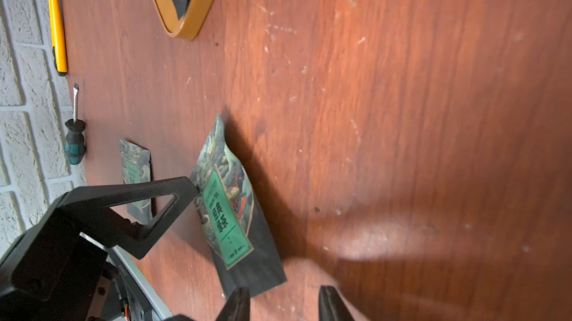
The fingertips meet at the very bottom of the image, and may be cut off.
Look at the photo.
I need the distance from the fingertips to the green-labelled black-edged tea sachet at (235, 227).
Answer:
roughly 48 mm
